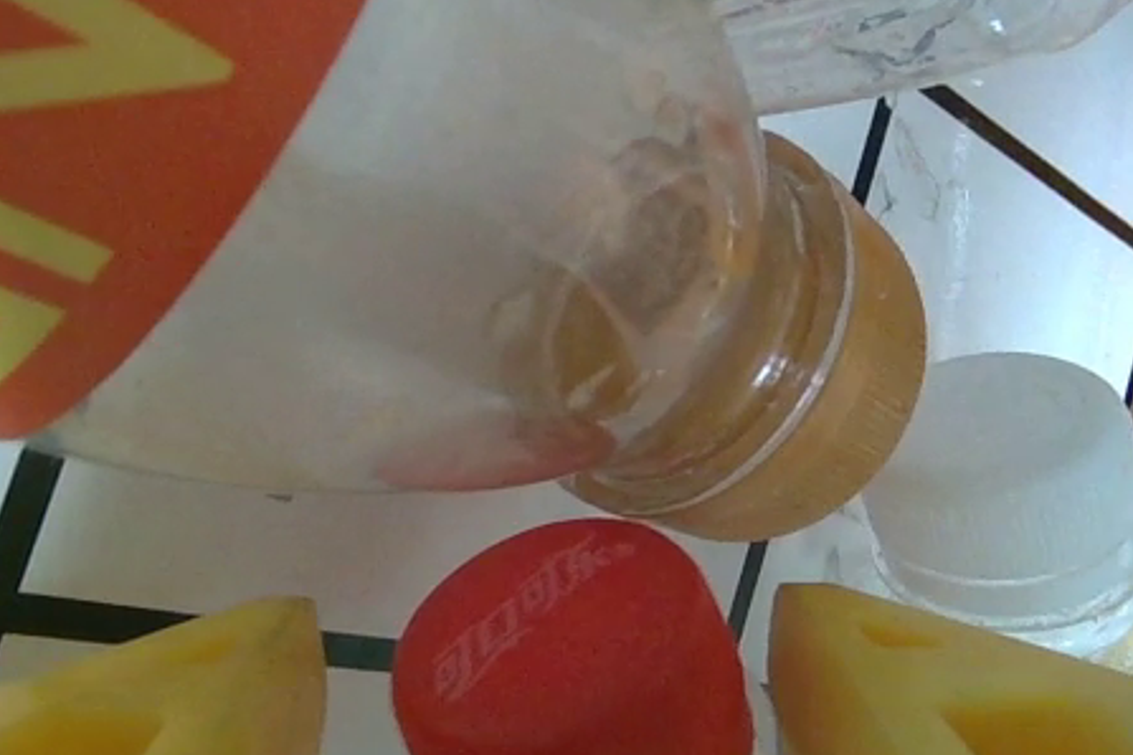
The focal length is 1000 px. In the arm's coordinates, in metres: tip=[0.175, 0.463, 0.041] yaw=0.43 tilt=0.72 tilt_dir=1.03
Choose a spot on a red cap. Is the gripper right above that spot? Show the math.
Red cap: pixel (571, 680)
Spot straight below the gripper: (541, 641)
Error right in the image ~ -0.006 m (measured in the arm's xy plane; from this camera angle, the point appears right of the landing spot)
Error up in the image ~ 0.003 m
Image right, in the arm's axes = (cos(yaw), sin(yaw)) = (cos(0.43), sin(0.43)) = (0.909, 0.417)
Image up, in the arm's axes = (-sin(yaw), cos(yaw)) = (-0.417, 0.909)
Move = error right * image right + error up * image up = -0.006 * (0.909, 0.417) + 0.003 * (-0.417, 0.909) = (-0.007, 0.000) m
Goal = tip + move = (0.175, 0.463) + (-0.007, 0.000) = (0.168, 0.463) m
Length of the move = sqrt((-0.007)**2 + 0.000**2) = 0.007 m
Lined up (within 0.02 m)? 0.007 < 0.02, so yes
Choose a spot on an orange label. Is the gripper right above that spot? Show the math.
Orange label: pixel (219, 34)
Spot straight below the gripper: (541, 641)
Error right in the image ~ -0.038 m
Error up in the image ~ 0.048 m
Image right, in the arm's axes = (cos(yaw), sin(yaw)) = (cos(0.43), sin(0.43)) = (0.909, 0.417)
Image up, in the arm's axes = (-sin(yaw), cos(yaw)) = (-0.417, 0.909)
Move = error right * image right + error up * image up = -0.038 * (0.909, 0.417) + 0.048 * (-0.417, 0.909) = (-0.055, 0.028) m
Goal = tip + move = (0.175, 0.463) + (-0.055, 0.028) = (0.120, 0.491) m
Length of the move = sqrt((-0.055)**2 + 0.028**2) = 0.062 m
Lined up (within 0.02 m)? 0.062 >= 0.02, so no
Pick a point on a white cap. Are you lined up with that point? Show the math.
White cap: pixel (1015, 475)
Spot straight below the gripper: (541, 641)
Error right in the image ~ 0.054 m
Error up in the image ~ 0.009 m
Image right, in the arm's axes = (cos(yaw), sin(yaw)) = (cos(0.43), sin(0.43)) = (0.909, 0.417)
Image up, in the arm's axes = (-sin(yaw), cos(yaw)) = (-0.417, 0.909)
Move = error right * image right + error up * image up = 0.054 * (0.909, 0.417) + 0.009 * (-0.417, 0.909) = (0.045, 0.031) m
Goal = tip + move = (0.175, 0.463) + (0.045, 0.031) = (0.220, 0.494) m
Length of the move = sqrt(0.045**2 + 0.031**2) = 0.055 m
Lined up (within 0.02 m)? 0.055 >= 0.02, so no
